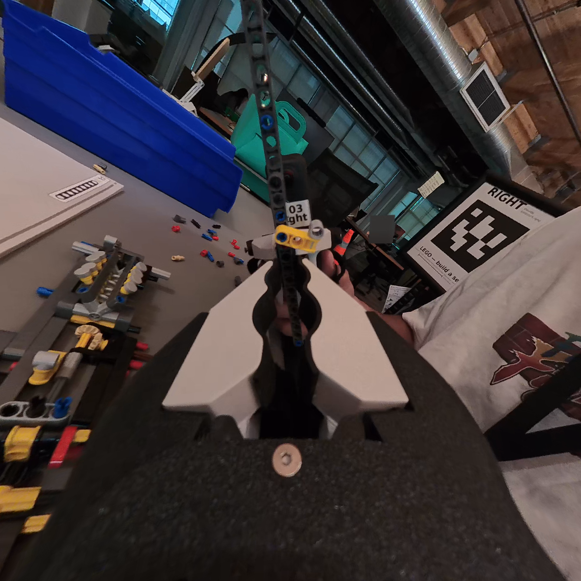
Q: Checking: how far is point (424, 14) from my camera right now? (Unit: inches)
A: around 100.0 inches
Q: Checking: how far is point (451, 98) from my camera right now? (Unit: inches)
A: around 123.4 inches
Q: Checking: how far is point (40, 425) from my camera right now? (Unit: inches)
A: around 4.0 inches
